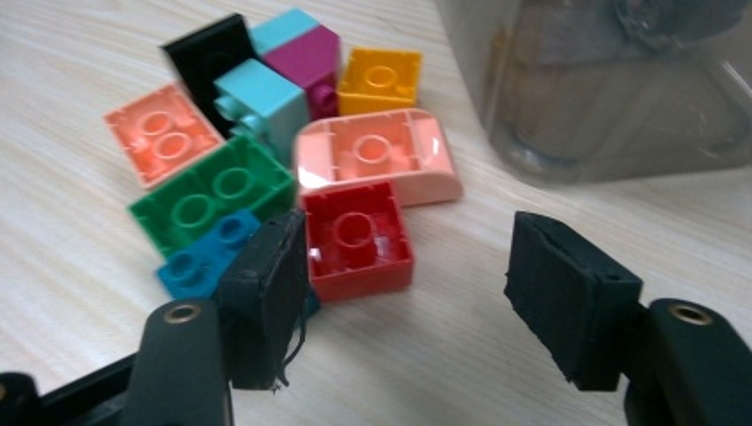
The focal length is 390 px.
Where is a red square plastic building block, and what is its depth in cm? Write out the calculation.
Location: (360, 261)
Edges: (346, 189), (366, 294)
Apparent span = sqrt((366 - 346)^2 + (294 - 189)^2) = 107 px
Actual span ≈ 3.5 cm
Depth = focal length * actual span / apparent span = 390 * 3.5 / 107 = 12.8 cm
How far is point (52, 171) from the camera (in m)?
0.171
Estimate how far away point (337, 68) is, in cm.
15.8
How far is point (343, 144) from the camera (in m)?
0.146
